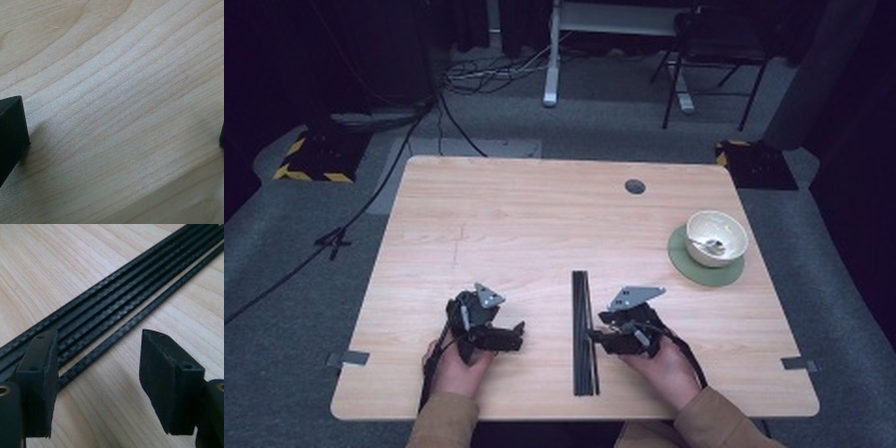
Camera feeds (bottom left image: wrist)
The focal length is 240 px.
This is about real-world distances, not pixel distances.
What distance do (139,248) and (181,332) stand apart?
0.203ft

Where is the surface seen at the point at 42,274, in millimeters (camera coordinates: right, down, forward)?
(-43, -38, 142)

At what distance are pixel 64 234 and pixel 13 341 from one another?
83 mm

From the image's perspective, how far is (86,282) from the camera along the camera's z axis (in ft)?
0.47

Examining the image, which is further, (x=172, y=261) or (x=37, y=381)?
(x=172, y=261)

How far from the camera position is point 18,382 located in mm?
66

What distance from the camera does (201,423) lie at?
74 mm

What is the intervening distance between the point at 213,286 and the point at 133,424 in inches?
3.64

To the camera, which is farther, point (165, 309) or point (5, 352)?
point (165, 309)

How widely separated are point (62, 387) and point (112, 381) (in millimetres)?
25

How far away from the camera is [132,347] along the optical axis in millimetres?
127

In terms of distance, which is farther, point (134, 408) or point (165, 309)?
point (165, 309)

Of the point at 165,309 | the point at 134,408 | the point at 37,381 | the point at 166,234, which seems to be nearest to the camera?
the point at 37,381

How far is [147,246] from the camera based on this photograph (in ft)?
0.51

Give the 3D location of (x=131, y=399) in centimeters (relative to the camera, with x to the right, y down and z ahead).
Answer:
(0.9, 3.1, 11.6)

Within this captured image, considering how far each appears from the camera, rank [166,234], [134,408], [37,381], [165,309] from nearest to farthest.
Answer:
[37,381] < [134,408] < [165,309] < [166,234]

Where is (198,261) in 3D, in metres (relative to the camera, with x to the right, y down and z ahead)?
(0.053, -0.047, 0.154)

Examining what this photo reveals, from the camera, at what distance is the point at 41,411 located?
0.225ft

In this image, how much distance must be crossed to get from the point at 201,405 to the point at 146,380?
1.35 inches

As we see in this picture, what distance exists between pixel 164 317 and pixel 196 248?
5.5 centimetres

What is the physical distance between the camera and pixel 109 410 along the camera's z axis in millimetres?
113

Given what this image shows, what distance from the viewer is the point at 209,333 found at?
0.13 meters

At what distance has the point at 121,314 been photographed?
13.2 centimetres
